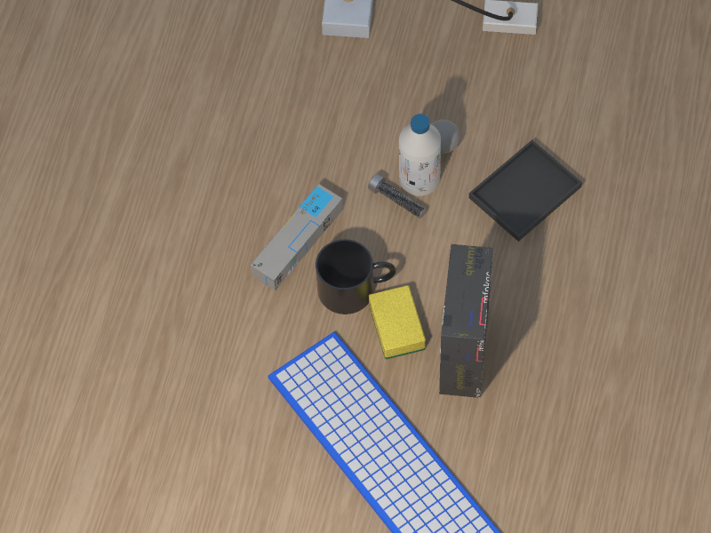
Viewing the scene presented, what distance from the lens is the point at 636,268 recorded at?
11.435ft

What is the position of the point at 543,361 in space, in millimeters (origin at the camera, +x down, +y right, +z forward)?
(150, 298, 3410)

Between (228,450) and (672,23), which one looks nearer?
(228,450)

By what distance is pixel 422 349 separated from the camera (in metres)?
3.419

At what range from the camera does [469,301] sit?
3230 millimetres

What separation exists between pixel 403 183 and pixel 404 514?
58.5cm

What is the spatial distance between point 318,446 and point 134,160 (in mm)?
610

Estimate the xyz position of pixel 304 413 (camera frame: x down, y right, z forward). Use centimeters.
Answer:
(22.9, -8.0, 336.0)

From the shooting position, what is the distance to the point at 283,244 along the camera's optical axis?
11.405 feet

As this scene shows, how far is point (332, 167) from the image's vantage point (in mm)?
3588

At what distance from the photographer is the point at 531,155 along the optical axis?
3588 mm

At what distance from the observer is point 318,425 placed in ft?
10.979

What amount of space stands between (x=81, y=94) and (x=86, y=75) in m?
0.038

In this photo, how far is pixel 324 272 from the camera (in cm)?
348.3

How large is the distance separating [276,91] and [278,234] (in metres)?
0.301

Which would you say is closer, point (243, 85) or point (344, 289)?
point (344, 289)

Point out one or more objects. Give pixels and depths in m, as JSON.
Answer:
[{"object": "sponge", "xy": [396, 322], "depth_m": 3.409}, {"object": "bolt", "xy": [395, 195], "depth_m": 3.533}]
